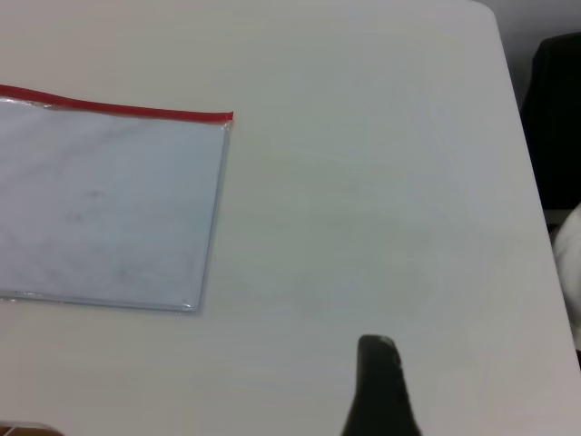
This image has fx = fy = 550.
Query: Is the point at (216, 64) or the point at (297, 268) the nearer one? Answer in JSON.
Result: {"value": "point at (297, 268)"}
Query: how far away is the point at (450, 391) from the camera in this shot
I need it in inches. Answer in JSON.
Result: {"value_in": 18.4}
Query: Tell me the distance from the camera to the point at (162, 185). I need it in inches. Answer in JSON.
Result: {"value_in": 22.0}
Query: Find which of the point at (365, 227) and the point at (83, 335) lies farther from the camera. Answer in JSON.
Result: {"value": "point at (365, 227)"}
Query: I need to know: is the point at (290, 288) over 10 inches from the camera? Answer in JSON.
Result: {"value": true}
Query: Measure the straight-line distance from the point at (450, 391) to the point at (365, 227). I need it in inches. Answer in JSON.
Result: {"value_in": 6.7}
